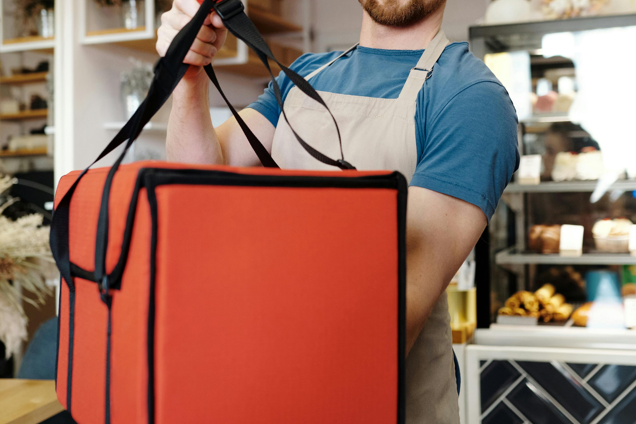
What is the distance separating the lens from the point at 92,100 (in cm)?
334

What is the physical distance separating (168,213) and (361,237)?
17 centimetres

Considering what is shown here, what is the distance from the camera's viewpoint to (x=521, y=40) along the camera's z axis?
285 centimetres

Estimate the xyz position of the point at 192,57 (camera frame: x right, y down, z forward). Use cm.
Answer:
(-14, -17, 78)

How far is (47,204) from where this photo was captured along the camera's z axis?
313 cm

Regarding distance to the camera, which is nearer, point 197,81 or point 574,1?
point 197,81

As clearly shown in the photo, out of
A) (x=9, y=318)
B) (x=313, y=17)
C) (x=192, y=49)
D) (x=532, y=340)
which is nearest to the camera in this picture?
(x=192, y=49)

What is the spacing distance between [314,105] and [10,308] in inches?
53.5

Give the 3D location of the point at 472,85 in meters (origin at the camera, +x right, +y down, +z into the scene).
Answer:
(0.19, -0.15, 0.87)

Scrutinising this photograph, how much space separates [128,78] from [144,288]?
2998 mm

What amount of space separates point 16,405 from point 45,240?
464 millimetres

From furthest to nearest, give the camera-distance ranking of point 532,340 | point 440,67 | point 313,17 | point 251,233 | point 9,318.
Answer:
point 313,17 → point 532,340 → point 9,318 → point 440,67 → point 251,233

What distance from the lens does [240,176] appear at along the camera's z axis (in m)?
0.55

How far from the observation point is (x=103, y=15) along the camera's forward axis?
3400mm

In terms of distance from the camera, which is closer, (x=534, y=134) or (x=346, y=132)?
(x=346, y=132)

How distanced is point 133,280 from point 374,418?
24cm

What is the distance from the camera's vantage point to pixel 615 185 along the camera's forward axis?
273cm

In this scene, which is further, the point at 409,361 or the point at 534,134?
the point at 534,134

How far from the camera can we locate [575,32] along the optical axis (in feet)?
9.02

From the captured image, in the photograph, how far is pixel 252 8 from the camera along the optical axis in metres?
4.18

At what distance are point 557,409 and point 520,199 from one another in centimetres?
79

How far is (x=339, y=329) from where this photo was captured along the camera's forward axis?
1.98 feet

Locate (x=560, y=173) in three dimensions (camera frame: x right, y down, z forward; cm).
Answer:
(92, -15, 283)
